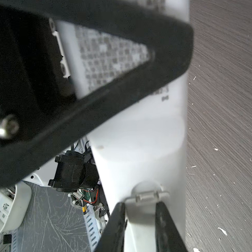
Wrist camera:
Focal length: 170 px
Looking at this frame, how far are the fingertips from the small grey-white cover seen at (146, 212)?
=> The small grey-white cover seen at (146, 212) is 0.4 centimetres away.
